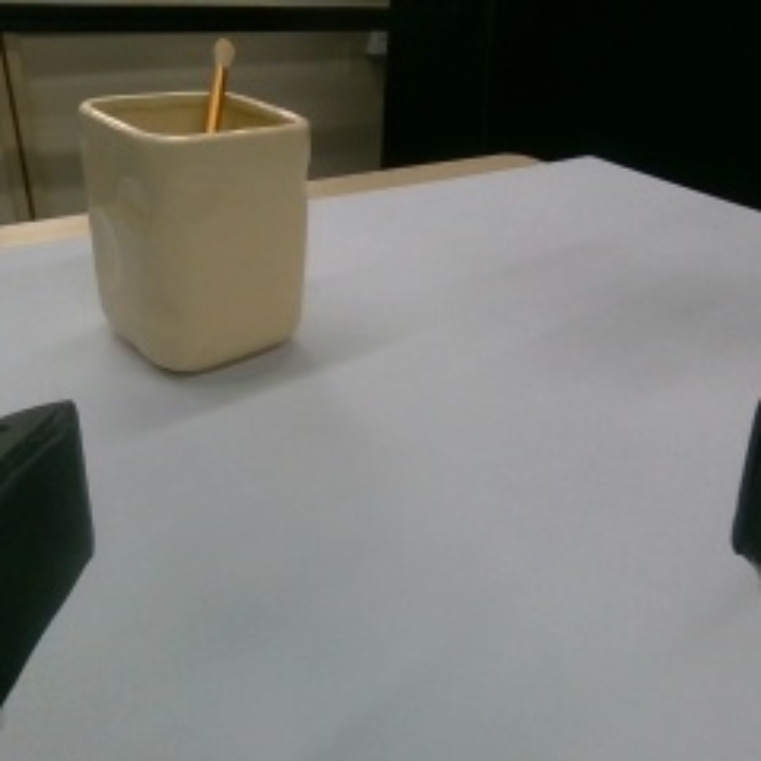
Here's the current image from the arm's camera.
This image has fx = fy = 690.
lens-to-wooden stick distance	13.2 inches.
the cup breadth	3.9 inches.
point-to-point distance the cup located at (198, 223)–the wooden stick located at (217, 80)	3.9 inches.
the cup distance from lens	11.0 inches.
